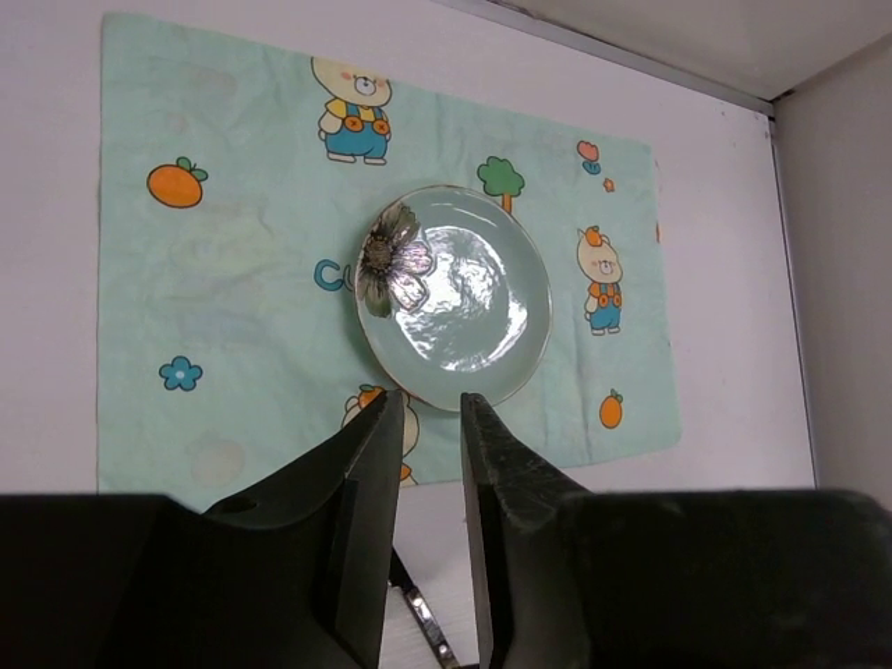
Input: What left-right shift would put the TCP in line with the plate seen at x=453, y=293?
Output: Right: 0.010 m
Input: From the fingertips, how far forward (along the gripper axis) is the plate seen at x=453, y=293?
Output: 0.262 m
